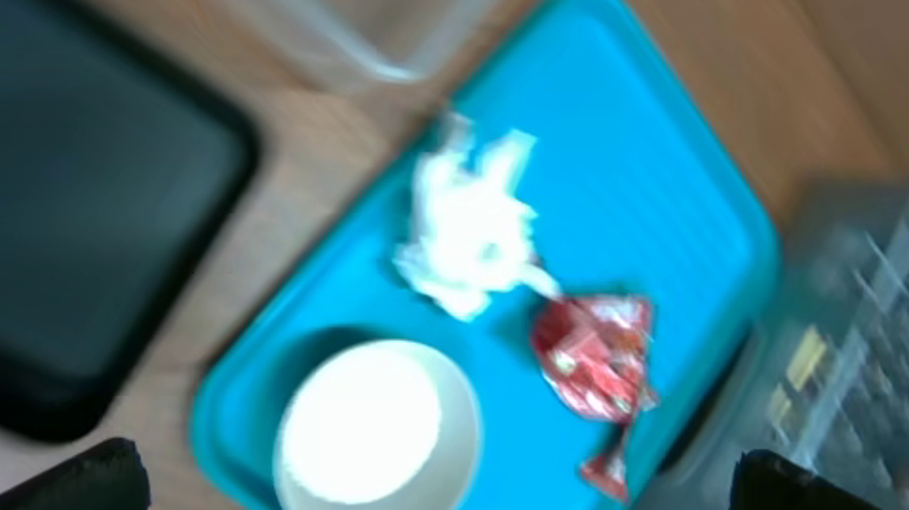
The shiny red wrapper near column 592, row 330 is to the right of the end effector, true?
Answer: Yes
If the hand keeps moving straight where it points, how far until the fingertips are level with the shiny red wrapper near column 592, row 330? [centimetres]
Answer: Approx. 29.5 cm.
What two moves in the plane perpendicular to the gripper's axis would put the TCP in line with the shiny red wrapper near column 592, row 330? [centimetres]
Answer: 10.6 cm right, 16.7 cm down.
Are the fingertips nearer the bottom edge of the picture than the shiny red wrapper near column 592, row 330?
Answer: Yes.
